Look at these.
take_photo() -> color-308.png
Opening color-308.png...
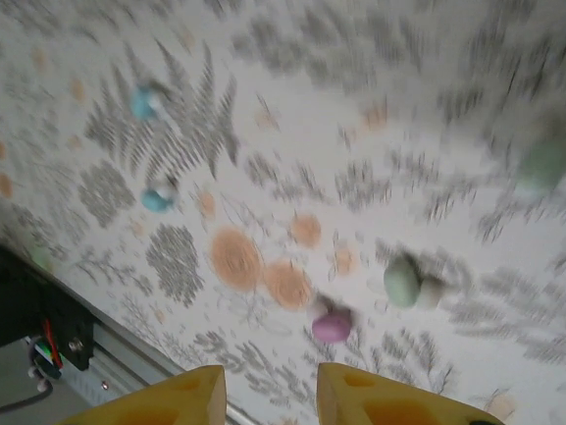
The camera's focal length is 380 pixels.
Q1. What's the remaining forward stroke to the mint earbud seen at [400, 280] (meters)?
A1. 0.089 meters

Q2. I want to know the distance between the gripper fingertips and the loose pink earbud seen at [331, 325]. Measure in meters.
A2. 0.119 meters

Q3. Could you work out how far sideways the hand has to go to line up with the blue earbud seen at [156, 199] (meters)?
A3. 0.075 meters to the left

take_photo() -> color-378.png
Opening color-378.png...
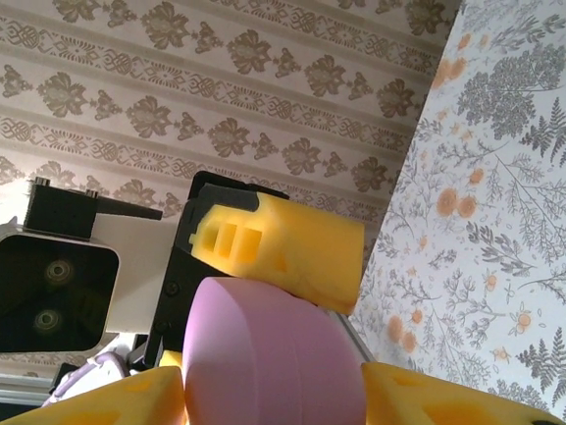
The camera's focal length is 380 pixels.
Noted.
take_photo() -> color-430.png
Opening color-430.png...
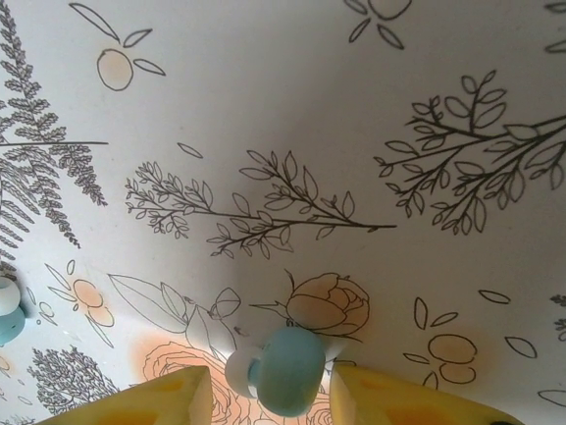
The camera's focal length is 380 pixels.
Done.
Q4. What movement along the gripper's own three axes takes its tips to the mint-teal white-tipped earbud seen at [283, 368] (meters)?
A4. 0.002 meters to the right; 0.010 meters up; 0.007 meters back

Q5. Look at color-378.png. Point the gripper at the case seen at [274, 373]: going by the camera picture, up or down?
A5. Up

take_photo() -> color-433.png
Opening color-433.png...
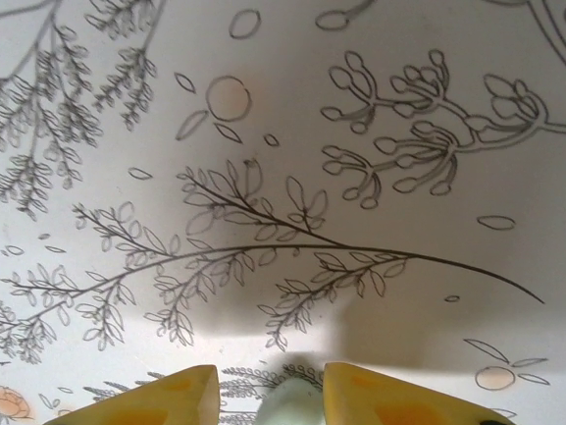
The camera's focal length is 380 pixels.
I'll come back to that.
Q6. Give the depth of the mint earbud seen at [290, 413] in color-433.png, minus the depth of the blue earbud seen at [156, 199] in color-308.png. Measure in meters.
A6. -0.161 meters

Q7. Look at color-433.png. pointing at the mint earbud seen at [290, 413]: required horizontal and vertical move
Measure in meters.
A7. 0.005 meters to the right; 0.014 meters down

